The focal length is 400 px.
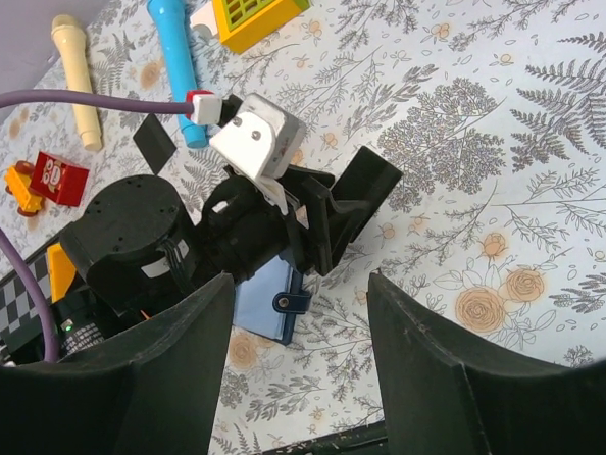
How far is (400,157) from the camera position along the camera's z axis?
38.3 centimetres

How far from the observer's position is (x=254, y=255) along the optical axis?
0.986ft

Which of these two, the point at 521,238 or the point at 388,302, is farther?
the point at 521,238

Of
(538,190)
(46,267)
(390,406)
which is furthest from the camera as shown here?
(46,267)

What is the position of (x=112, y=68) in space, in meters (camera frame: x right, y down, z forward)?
(-0.299, -0.250, 0.628)

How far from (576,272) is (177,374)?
1.062 ft

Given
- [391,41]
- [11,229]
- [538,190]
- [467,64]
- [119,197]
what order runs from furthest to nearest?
[11,229] > [391,41] > [467,64] > [538,190] > [119,197]

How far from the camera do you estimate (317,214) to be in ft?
0.97

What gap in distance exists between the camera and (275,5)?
1.431 ft

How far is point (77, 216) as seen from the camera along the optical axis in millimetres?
641

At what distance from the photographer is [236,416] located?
454mm

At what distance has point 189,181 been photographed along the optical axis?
521 millimetres

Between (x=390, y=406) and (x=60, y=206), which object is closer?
(x=390, y=406)

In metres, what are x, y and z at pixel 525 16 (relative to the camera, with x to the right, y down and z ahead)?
(0.189, -0.179, 0.338)

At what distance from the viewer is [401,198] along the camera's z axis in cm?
37.9

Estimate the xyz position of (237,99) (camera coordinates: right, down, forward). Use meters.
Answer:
(-0.042, -0.082, 0.256)

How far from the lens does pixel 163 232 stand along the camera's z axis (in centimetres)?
22.0

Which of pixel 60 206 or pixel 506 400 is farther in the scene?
pixel 60 206

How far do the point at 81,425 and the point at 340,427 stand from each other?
15.06 inches

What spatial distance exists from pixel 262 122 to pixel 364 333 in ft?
0.77

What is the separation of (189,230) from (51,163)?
1.765ft

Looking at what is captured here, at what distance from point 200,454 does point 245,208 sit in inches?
8.24

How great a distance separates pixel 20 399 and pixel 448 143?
0.37 metres
